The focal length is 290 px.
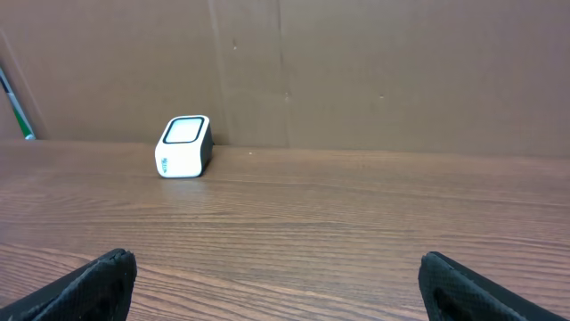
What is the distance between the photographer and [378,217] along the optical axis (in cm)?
40.9

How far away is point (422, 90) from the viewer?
537 mm

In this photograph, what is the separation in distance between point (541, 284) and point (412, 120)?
342mm

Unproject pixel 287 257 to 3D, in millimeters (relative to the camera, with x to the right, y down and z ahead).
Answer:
(6, 119, 352)

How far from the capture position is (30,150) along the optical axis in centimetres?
77.1

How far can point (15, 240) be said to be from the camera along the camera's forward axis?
0.42 m

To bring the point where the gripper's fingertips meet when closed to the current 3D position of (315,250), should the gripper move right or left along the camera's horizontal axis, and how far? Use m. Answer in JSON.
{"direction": "right", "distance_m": 0.042}

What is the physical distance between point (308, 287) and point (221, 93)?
0.48m

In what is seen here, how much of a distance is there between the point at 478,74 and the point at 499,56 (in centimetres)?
3.8

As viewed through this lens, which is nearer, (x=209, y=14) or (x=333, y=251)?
(x=333, y=251)

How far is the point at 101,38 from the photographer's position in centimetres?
68.1

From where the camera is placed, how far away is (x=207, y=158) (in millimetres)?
601

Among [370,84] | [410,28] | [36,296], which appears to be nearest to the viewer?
[36,296]

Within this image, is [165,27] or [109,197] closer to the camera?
[109,197]

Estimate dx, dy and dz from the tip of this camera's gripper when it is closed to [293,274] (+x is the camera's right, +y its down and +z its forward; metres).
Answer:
(0.013, 0.095, 0.232)

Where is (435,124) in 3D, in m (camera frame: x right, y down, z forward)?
(0.297, -0.068, 0.556)

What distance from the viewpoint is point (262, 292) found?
12.16 inches

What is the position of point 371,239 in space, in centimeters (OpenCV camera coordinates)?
(11.4, 10.2, 36.9)

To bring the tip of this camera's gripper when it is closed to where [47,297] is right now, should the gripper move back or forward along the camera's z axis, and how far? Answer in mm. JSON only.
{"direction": "back", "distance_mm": 34}

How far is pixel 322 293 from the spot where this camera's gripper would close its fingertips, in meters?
0.24

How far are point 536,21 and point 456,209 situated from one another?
32.5 cm

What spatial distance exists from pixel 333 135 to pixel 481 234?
13.03 inches

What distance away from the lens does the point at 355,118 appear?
1.951ft

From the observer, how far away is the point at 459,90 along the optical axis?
0.52m

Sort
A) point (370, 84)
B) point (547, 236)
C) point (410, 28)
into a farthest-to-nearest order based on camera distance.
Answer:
point (370, 84), point (410, 28), point (547, 236)

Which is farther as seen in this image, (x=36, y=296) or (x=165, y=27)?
(x=165, y=27)

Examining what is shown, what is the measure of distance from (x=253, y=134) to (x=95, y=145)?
445 mm
